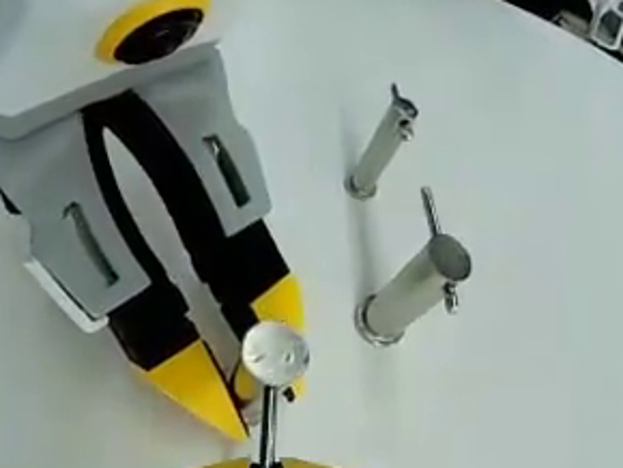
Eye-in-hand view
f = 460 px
When you look at this photo, can you tell me which of the two, the spot at (381, 278) or the spot at (198, 346), is positioned farther away from the camera that took it? Answer: Looks like the spot at (381, 278).
When you look at this photo, can you tell me which of the two, the spot at (37, 284) or the spot at (422, 166), is positioned farther away from the camera that took it? Answer: Looks like the spot at (422, 166).
When you look at this photo, can you tell me which of the two, the spot at (516, 370) or the spot at (119, 297), is positioned farther away from the camera that took it? Answer: Looks like the spot at (516, 370).
Tell me how far into the scene the spot at (535, 460) sits, measured from the camera. Answer: Estimated at 197 millimetres.
